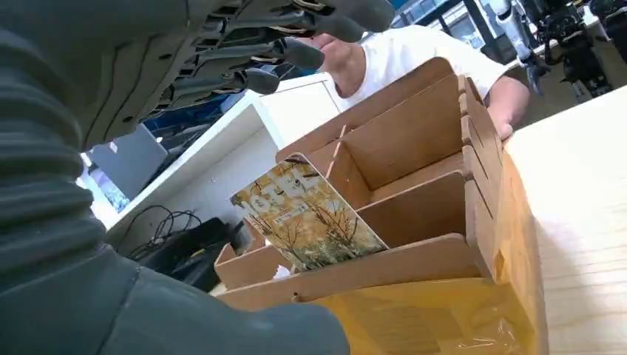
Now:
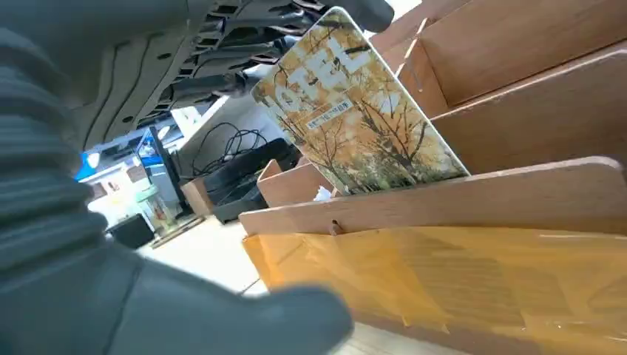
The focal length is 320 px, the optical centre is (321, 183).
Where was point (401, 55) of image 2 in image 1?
[331, 154]
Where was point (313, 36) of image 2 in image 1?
[281, 167]
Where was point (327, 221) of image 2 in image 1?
[289, 294]
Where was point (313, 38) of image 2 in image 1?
[281, 168]
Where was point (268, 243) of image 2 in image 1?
hidden
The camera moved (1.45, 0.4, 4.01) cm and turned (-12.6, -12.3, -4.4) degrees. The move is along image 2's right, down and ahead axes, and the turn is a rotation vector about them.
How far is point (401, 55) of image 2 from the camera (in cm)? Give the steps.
Same point in image 1: (331, 154)
Lens distortion: small
Without the rotation = (331, 154) rotated by (12.6, 12.3, 4.4) degrees = (409, 82)
Shift in y = 82 - 55 = 27 px
Pixels from centre = 82 - 183 = -101 px
Depth = (focal length × move down - pixels from centre × move ahead) / shift = (320 × 0.4 - (-101) × 4.01) / 27 = (128 - (-405.01)) / 27 = 533.01 / 27 = 19.7 cm
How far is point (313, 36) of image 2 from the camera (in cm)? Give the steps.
Same point in image 1: (281, 167)
Lens distortion: small
Without the rotation = (281, 167) rotated by (12.6, 12.3, 4.4) degrees = (354, 94)
Shift in y = 94 - 36 = 58 px
Pixels from centre = 94 - 183 = -89 px
Depth = (focal length × move down - pixels from centre × move ahead) / shift = (320 × 0.4 - (-89) × 4.01) / 58 = (128 - (-356.89)) / 58 = 484.89 / 58 = 8.4 cm
